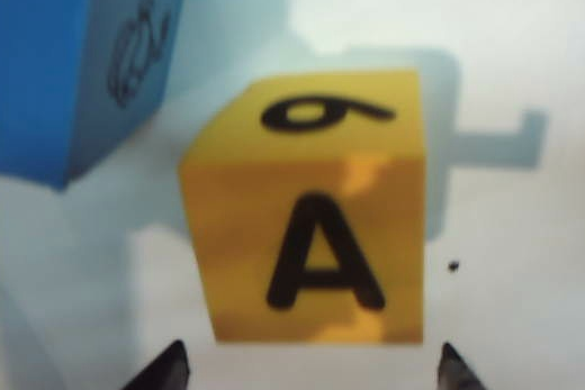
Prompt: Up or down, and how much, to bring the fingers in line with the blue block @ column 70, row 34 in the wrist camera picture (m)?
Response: Up by 0.055 metres

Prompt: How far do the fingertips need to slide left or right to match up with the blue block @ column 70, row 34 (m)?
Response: Left by 0.041 metres

